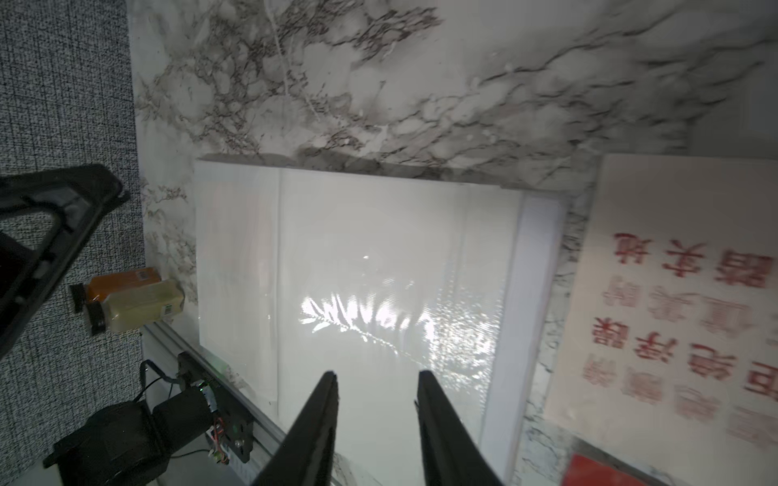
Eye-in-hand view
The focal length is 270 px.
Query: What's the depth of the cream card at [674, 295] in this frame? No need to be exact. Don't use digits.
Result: Thirteen centimetres.
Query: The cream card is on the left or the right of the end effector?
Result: Right.
